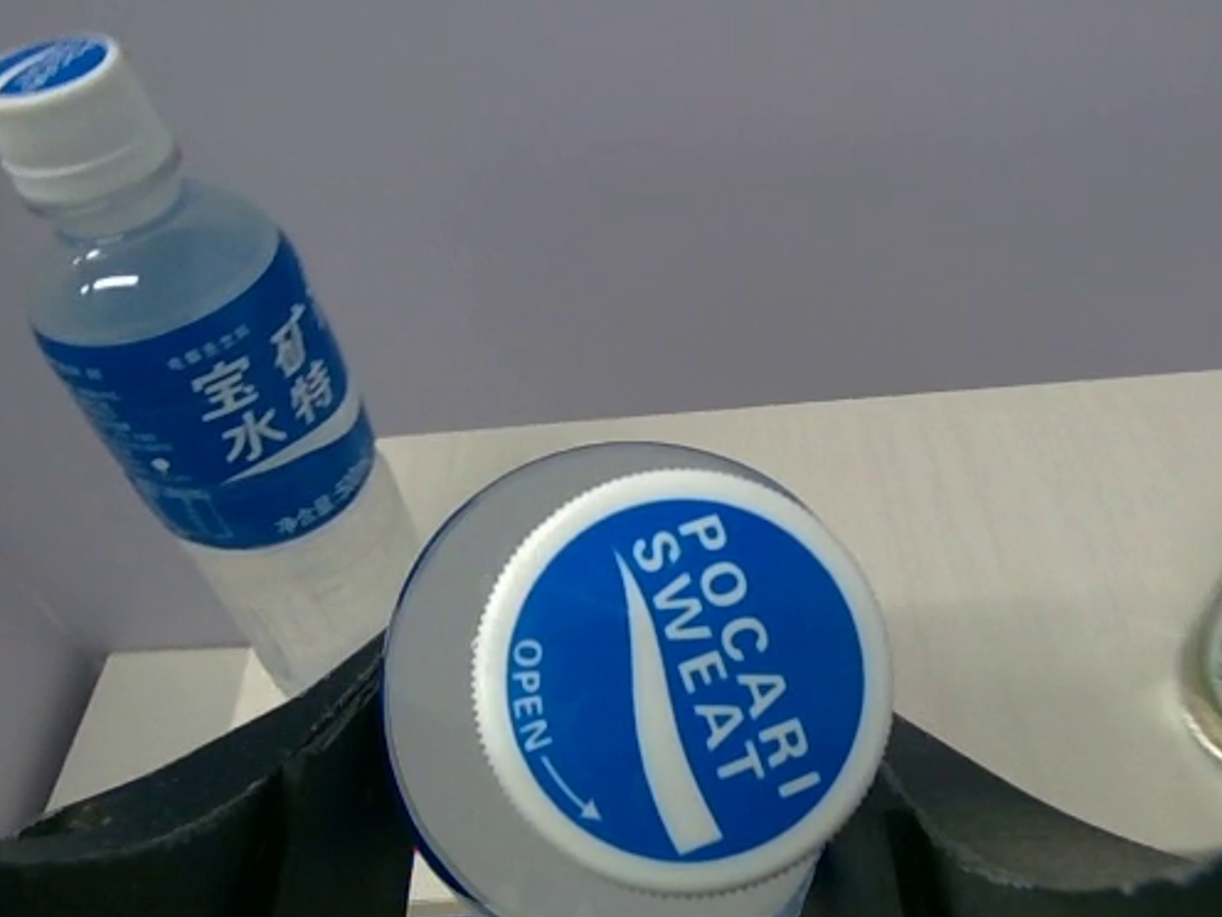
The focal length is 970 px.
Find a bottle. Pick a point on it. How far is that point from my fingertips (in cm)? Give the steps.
Where the fingertips would meet: at (613, 651), depth ≈ 14.9 cm
Bottle: at (176, 319), depth ≈ 20.5 cm
Ahead = object depth − fingertip depth = 20.5 − 14.9 = 5.6 cm
Right of the fingertips ≈ -9.6 cm
Down from the fingertips ≈ -6.4 cm
Distance = √(ahead² + right² + down²) = √(5.6² + (-9.6)² + (-6.4)²) = 12.8 cm
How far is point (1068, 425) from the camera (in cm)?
38.8
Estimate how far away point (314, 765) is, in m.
0.091
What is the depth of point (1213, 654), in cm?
26.8
